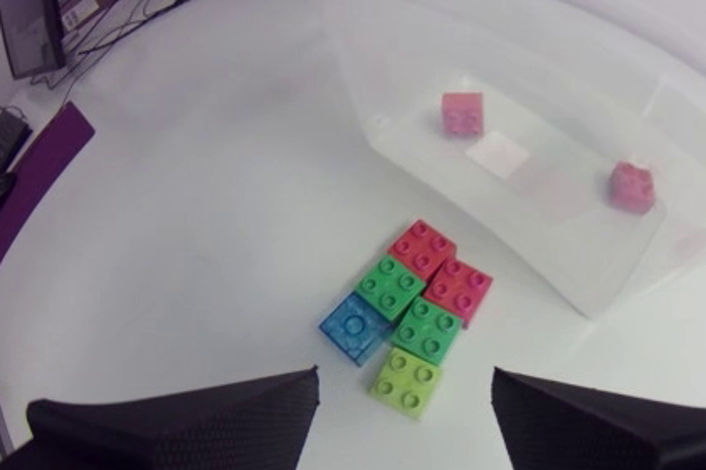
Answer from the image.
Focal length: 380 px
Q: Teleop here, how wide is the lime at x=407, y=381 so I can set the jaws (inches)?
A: 1.2 in.
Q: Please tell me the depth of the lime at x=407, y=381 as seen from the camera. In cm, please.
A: 20.6 cm.
